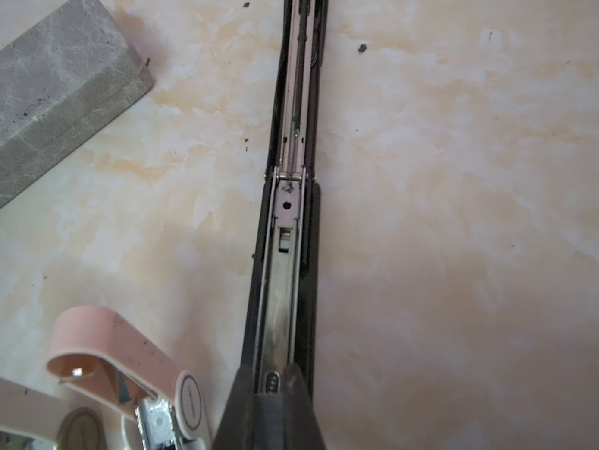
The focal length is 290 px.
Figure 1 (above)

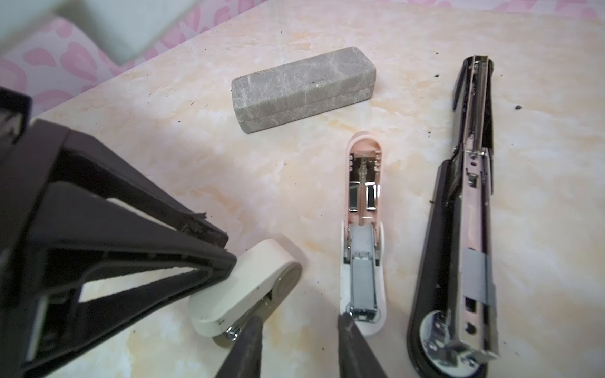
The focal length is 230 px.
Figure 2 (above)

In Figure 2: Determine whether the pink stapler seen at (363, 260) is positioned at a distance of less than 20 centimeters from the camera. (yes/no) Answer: yes
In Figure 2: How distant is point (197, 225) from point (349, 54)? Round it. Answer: about 25 centimeters
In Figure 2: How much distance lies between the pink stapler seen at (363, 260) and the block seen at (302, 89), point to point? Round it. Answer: about 18 centimeters
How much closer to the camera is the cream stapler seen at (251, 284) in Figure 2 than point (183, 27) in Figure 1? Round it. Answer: 8 centimeters
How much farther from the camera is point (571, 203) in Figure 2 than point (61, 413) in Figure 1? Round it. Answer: 5 centimeters
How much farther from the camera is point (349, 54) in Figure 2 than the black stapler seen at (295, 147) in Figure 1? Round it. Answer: 13 centimeters
